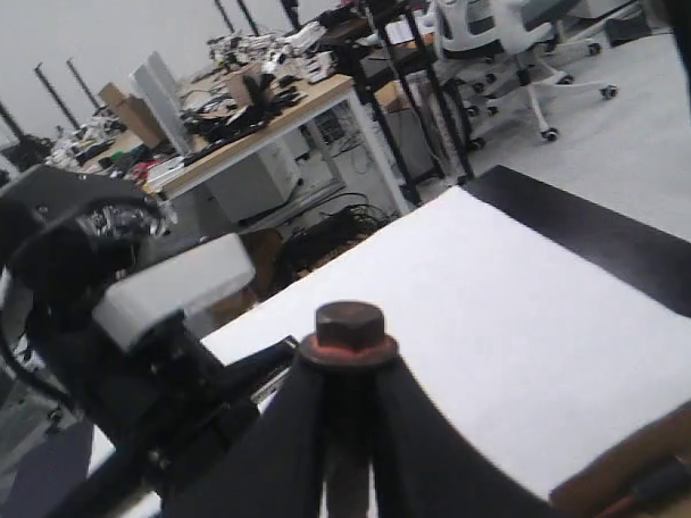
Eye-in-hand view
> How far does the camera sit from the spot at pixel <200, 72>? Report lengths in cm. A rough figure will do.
447 cm from the camera.
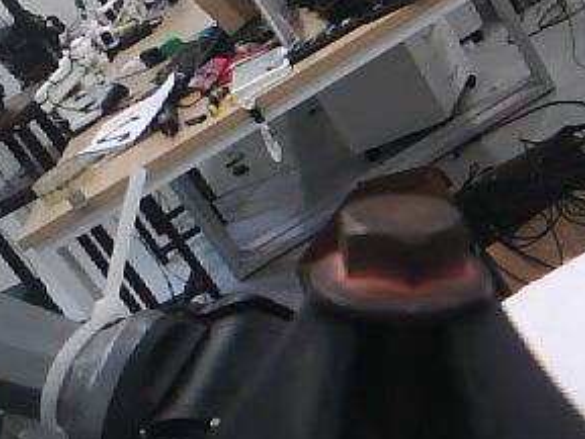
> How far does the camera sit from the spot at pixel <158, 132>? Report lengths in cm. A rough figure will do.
203 cm from the camera.
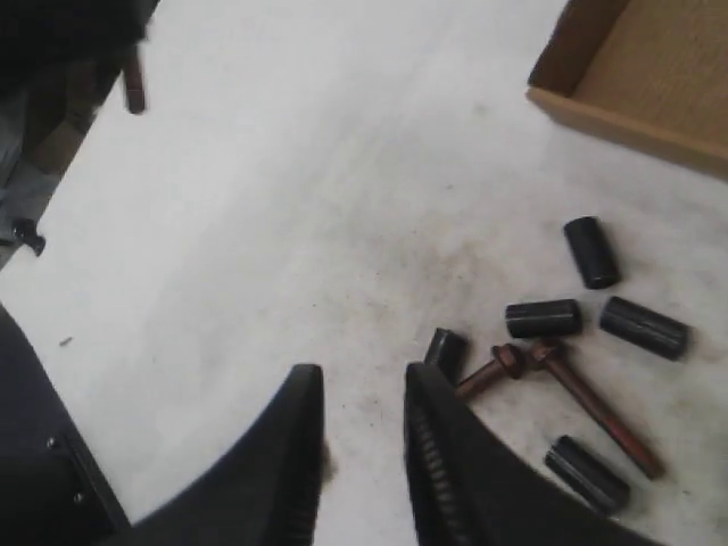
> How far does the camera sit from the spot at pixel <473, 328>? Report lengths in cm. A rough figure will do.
32 cm from the camera.
